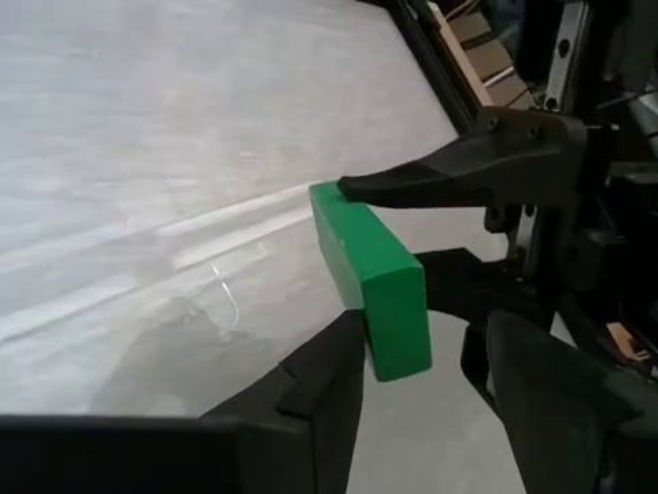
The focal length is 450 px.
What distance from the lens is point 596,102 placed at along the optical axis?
0.145 metres

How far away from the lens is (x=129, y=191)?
9.29 inches

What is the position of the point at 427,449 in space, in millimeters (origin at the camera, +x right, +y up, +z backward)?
(66, -135, -288)

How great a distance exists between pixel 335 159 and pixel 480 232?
19.0cm

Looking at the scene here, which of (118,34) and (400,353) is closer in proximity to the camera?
(400,353)

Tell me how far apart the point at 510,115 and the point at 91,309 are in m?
0.191

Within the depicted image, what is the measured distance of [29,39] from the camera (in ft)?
0.780

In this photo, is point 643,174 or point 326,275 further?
point 326,275

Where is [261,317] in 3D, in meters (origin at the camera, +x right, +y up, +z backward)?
(-0.037, -0.039, -0.253)

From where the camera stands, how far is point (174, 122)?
0.272 metres

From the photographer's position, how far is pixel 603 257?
153 millimetres

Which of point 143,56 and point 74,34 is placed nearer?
point 74,34

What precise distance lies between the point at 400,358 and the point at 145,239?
0.166 metres

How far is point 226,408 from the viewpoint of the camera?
0.207 feet

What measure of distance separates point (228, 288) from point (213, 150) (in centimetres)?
8.9

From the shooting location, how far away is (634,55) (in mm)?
134

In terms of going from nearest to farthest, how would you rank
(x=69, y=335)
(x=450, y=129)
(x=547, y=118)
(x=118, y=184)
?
1. (x=547, y=118)
2. (x=69, y=335)
3. (x=118, y=184)
4. (x=450, y=129)

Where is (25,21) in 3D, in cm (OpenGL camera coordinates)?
(-15.2, 11.4, -24.0)

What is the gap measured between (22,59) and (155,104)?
2.42 inches

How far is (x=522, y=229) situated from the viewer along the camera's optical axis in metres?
0.177

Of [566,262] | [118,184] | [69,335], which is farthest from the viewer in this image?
[118,184]

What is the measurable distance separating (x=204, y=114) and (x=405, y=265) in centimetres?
22.5

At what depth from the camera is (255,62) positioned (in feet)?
1.117
